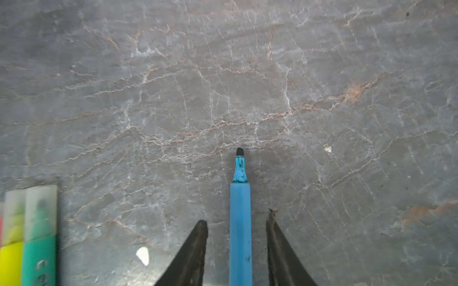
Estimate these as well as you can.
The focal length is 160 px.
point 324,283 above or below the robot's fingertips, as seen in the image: Below.
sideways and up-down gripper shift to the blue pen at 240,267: Right 0.5 cm, down 2.9 cm.
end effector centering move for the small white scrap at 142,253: Left 6.7 cm, down 3.8 cm.
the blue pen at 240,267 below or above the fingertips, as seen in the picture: Below.
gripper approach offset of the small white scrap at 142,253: 1.0 cm.
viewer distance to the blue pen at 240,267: 10.3 cm.
